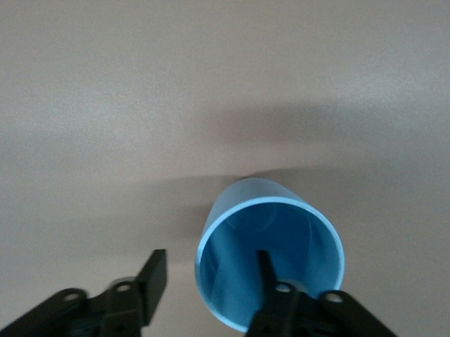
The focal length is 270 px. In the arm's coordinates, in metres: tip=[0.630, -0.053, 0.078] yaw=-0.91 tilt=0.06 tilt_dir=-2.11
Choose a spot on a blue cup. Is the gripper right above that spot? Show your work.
Blue cup: pixel (256, 214)
Where the gripper would land: (210, 274)
Gap right in the image ≈ 0.037 m
Gap up in the image ≈ 0.015 m
Image right, in the arm's axes = (cos(yaw), sin(yaw)) = (cos(-0.91), sin(-0.91)) = (0.614, -0.790)
Image up, in the arm's axes = (-sin(yaw), cos(yaw)) = (0.790, 0.614)
Move = gap right × image right + gap up × image up = 0.037 × (0.614, -0.790) + 0.015 × (0.790, 0.614) = (0.035, -0.020) m
New position = tip + move = (0.630, -0.053) + (0.035, -0.020) = (0.665, -0.073) m
Distance to move = √(0.035² + (-0.020)²) = 0.040 m
Lined up (within 0.02 m)? 0.040 ≥ 0.02, so no
